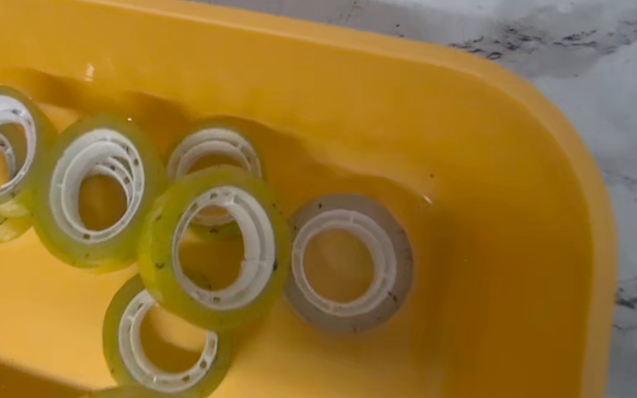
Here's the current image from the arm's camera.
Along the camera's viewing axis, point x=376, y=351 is 19 centimeters out.
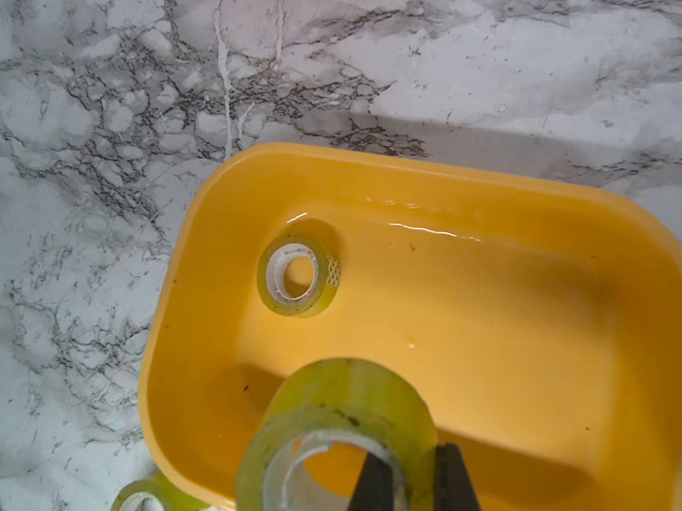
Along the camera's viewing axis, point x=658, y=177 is 20 centimeters out.
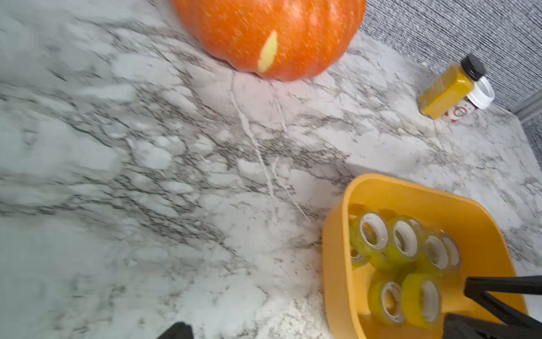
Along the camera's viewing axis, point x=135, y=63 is 28 centimeters out.
